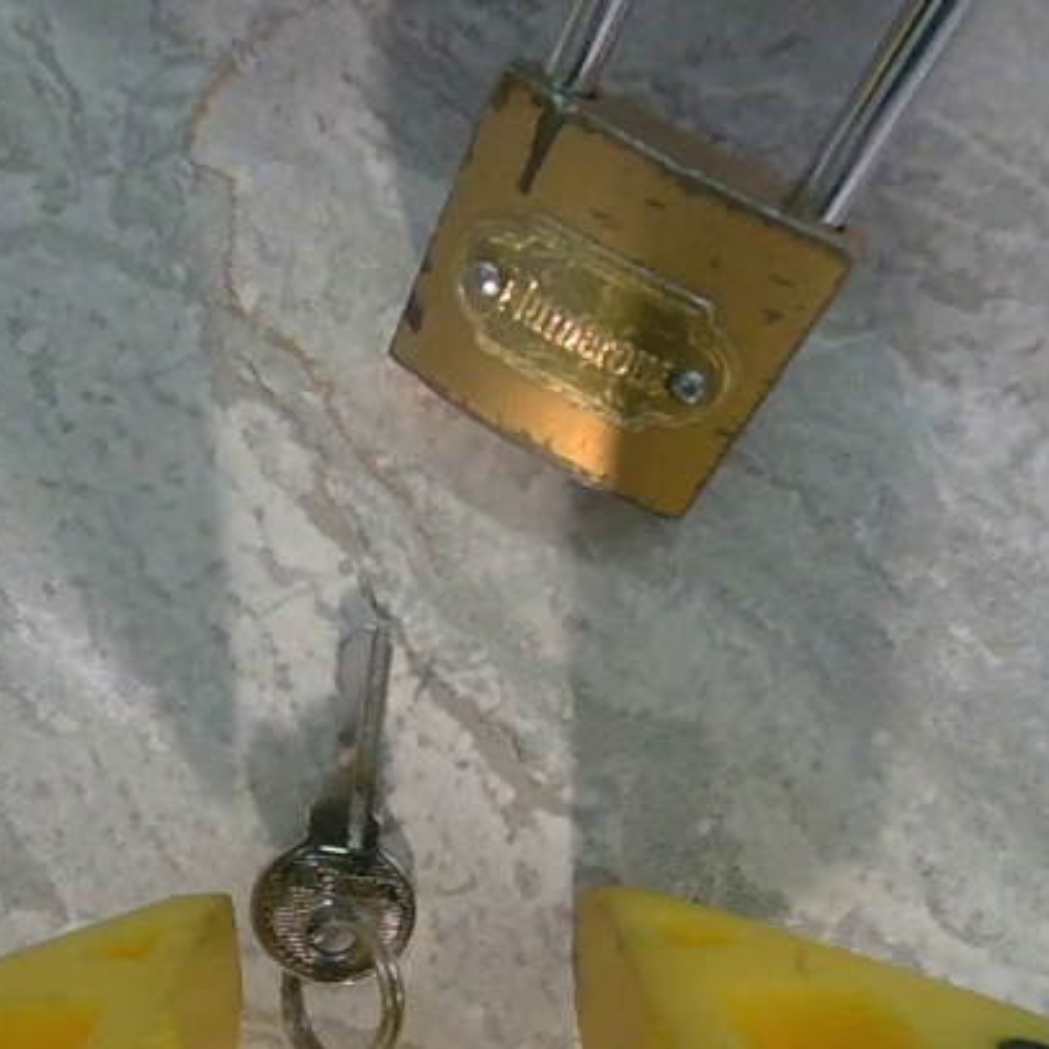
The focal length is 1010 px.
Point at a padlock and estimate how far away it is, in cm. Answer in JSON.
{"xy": [622, 284], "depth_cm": 7.5}
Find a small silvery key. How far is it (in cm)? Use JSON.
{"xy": [331, 905], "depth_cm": 9.7}
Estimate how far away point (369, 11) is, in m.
0.098
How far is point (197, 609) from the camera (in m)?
0.102
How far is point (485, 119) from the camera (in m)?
0.076
